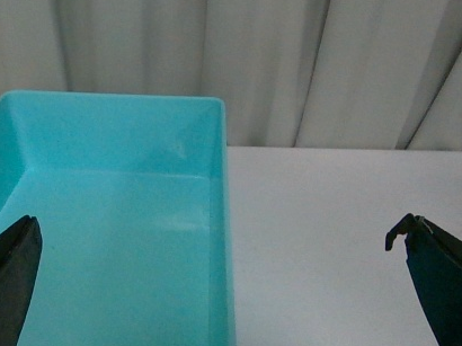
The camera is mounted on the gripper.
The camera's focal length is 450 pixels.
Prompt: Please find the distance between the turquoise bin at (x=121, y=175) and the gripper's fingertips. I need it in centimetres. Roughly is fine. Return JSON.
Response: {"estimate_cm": 44}

